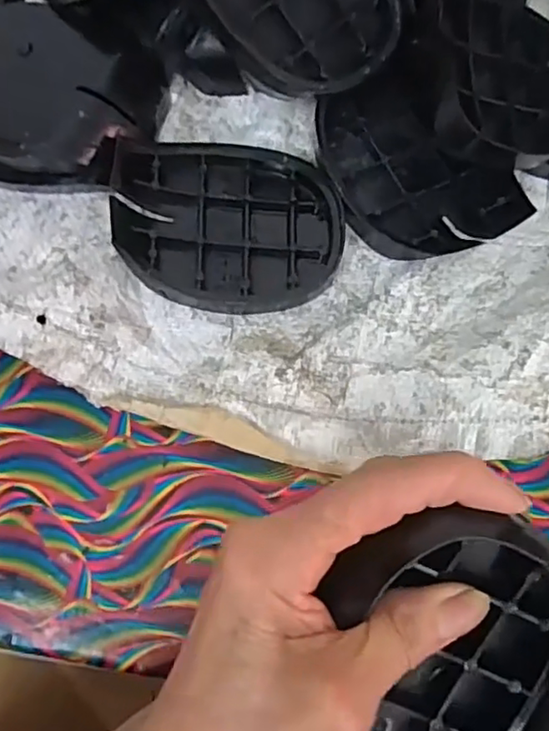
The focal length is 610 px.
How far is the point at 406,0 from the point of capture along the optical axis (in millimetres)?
307

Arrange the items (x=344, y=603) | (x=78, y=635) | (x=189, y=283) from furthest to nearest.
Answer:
(x=189, y=283) > (x=78, y=635) > (x=344, y=603)

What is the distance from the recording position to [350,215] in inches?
13.43

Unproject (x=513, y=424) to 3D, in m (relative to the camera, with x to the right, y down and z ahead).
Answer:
(0.117, 0.029, 0.300)

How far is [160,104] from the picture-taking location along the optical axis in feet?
1.17

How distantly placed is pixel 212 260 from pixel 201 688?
225 millimetres

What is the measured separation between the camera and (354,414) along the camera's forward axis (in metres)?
0.31

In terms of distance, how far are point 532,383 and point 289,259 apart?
0.14 meters

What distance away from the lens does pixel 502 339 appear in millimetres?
305

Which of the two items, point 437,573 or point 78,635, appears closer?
point 437,573

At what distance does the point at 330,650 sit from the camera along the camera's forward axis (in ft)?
0.56

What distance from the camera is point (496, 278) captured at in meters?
0.33

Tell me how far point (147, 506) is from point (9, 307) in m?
0.12

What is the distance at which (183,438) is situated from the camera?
31.8 cm

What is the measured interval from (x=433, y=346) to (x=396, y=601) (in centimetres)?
15.9

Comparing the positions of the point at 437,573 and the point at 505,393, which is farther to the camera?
the point at 505,393

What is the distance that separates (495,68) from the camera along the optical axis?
0.32 meters

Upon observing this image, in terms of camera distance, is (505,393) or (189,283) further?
(189,283)

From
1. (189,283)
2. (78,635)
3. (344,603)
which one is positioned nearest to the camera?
(344,603)

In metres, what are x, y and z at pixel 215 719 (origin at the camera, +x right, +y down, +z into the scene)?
(-0.016, 0.095, 0.164)

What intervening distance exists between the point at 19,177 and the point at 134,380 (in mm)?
134

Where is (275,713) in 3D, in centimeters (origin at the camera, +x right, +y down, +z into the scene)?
(0.0, 9.2, 16.2)

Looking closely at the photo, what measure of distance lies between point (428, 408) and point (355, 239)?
10.4cm
